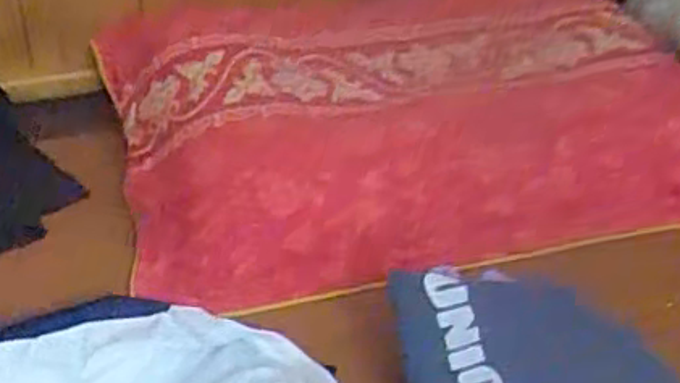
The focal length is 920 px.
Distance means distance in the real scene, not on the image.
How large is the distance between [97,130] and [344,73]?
0.27m

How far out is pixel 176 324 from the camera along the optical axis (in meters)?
0.72

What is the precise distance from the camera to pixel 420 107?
35.95 inches

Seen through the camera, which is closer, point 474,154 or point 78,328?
point 78,328

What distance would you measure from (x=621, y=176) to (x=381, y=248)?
0.26m

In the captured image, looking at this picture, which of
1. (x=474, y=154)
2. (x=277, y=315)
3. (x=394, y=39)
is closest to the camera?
(x=277, y=315)

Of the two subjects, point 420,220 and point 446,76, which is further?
point 446,76

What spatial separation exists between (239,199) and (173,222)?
0.07 meters

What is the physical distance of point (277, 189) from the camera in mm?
831

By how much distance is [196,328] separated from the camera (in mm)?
721

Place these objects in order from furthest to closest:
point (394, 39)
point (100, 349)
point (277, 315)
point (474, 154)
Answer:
point (394, 39) → point (474, 154) → point (277, 315) → point (100, 349)

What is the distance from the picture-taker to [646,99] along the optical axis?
931 millimetres

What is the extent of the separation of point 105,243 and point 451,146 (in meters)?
0.34

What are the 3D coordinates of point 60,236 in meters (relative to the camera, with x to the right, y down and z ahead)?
(-0.266, 0.043, 0.859)

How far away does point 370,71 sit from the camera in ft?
3.15

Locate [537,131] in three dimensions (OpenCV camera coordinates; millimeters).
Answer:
(189, -57, 915)

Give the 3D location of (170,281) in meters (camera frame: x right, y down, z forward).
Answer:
(-0.153, 0.081, 0.817)

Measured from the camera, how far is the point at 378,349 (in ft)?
2.41

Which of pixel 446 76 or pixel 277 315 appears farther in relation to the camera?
pixel 446 76

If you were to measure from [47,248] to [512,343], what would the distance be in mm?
436

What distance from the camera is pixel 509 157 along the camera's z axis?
90.3cm

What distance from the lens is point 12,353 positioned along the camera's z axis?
26.12 inches

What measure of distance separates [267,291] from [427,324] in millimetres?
166
